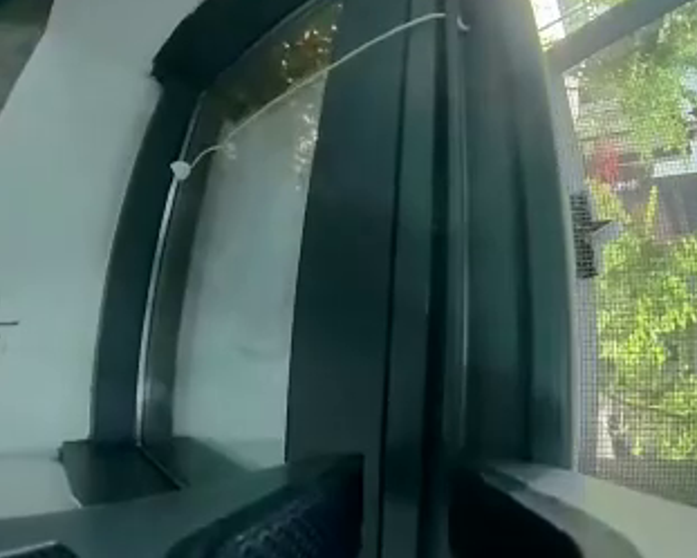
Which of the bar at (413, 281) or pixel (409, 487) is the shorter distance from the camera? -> I'd say pixel (409, 487).
